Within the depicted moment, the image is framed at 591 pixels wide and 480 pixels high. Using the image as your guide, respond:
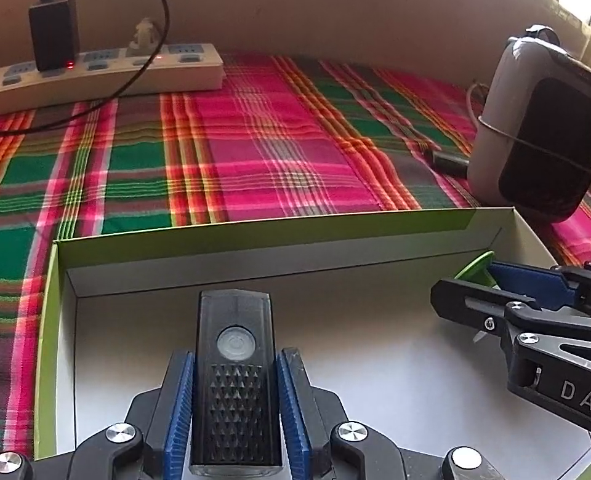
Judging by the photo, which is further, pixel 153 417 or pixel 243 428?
pixel 243 428

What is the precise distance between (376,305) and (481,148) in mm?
153

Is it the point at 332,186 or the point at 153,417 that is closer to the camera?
the point at 153,417

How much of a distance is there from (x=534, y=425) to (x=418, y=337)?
7.8cm

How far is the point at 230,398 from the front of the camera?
0.343ft

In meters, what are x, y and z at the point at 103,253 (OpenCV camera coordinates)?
(-0.072, 0.005, 0.129)

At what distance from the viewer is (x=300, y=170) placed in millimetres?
236

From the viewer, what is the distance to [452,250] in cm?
20.6

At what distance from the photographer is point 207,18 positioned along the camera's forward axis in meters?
0.369

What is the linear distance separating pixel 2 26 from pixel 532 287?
0.517m

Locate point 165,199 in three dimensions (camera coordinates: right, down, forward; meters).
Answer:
(-0.070, -0.022, 0.196)

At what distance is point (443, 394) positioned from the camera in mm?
145

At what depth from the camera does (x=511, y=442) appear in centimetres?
13.3

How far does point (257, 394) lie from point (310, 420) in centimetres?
3.2

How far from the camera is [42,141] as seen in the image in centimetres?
22.3

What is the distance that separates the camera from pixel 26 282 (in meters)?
0.140

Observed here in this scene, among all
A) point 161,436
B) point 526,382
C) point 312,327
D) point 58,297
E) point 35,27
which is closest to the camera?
point 161,436

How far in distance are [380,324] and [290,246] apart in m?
0.053

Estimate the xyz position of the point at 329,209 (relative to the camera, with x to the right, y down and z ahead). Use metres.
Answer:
(0.020, -0.017, 0.217)

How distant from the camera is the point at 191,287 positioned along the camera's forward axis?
157mm

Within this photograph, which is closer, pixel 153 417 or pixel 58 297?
pixel 153 417

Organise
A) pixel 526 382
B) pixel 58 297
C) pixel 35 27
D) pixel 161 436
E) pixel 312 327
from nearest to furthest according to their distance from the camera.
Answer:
pixel 161 436, pixel 526 382, pixel 58 297, pixel 312 327, pixel 35 27

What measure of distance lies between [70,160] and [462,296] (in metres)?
0.237
